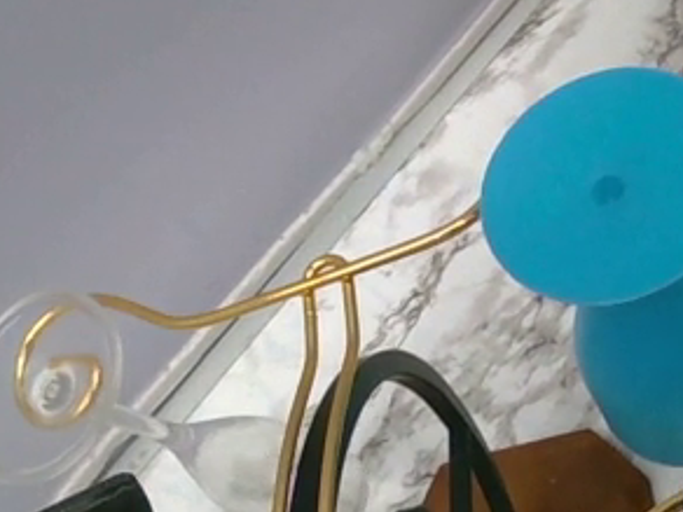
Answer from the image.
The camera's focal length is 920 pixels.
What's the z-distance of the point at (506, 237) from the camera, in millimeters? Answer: Approximately 262 mm.
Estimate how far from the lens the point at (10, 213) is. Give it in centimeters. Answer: Close to 51.9 cm.
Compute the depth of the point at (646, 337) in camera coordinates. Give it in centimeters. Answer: 30.4 cm or so.
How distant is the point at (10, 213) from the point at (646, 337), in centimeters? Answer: I'd say 35.5 cm.
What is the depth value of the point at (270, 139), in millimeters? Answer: Somewhere near 602 mm.
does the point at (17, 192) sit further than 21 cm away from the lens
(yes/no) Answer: Yes
